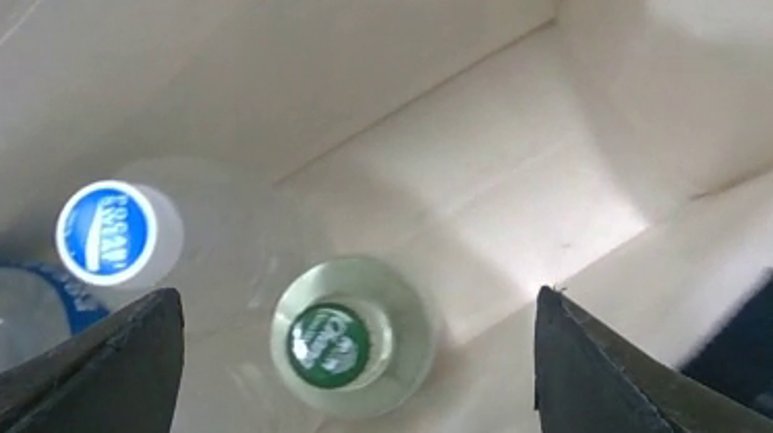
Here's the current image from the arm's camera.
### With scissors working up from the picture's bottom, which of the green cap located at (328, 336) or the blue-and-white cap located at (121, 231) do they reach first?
the green cap

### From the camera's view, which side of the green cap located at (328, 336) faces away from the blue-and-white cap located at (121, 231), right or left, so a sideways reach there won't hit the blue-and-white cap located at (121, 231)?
right

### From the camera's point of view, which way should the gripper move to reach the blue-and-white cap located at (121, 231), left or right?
left

